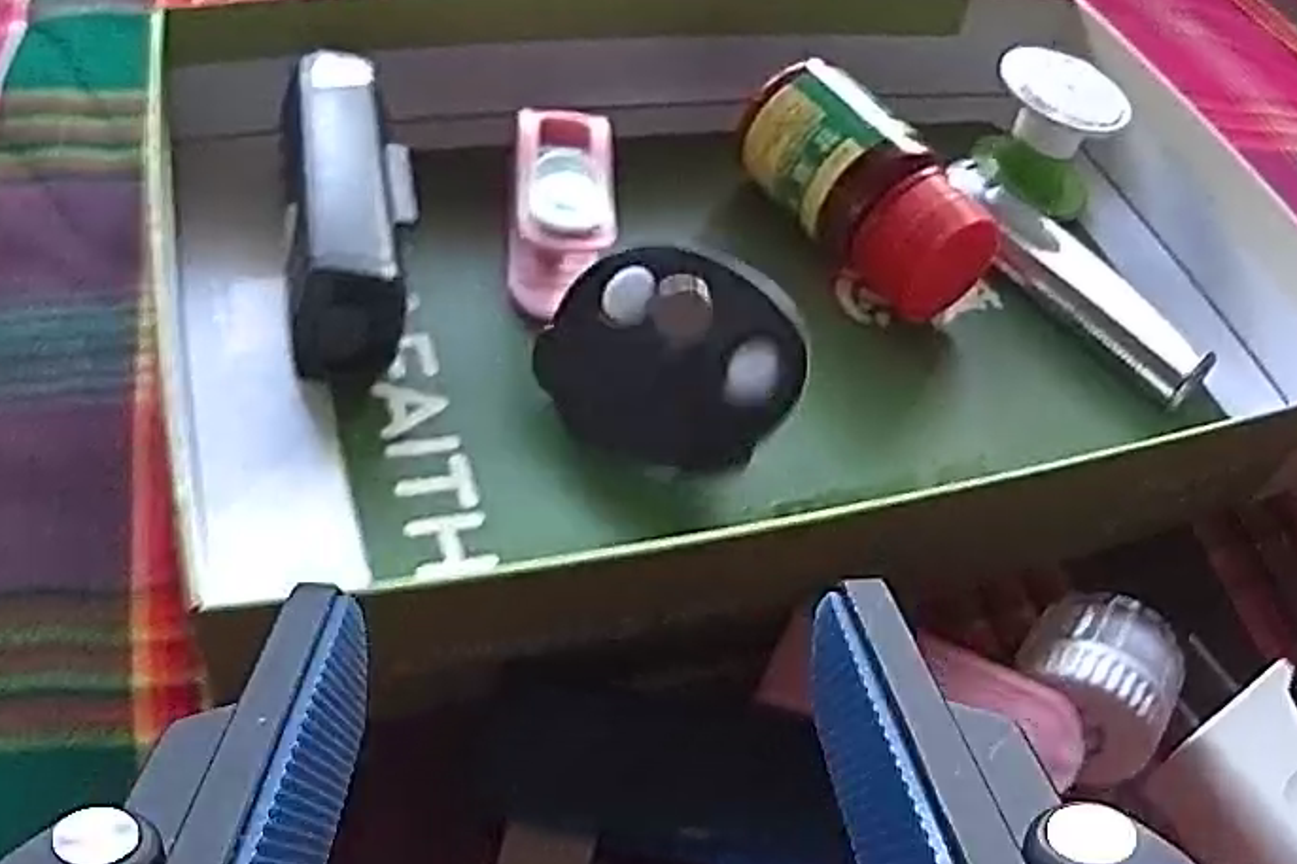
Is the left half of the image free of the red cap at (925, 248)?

yes

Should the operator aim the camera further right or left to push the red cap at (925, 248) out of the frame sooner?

left

